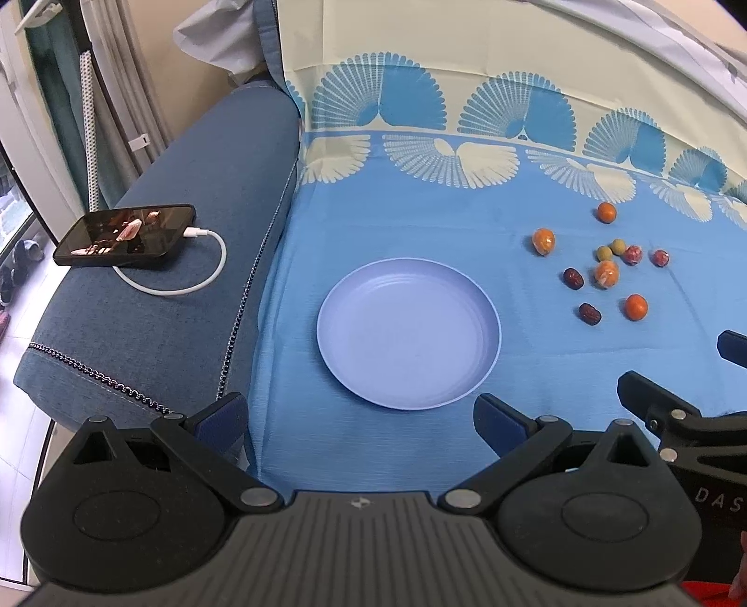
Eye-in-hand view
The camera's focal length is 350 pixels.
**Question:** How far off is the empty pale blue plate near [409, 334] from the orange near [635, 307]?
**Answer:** 32.4 cm

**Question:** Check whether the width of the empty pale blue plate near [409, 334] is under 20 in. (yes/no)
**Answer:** Yes

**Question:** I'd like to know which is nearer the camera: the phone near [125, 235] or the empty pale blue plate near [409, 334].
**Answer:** The phone

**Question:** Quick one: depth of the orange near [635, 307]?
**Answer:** 36.9 cm

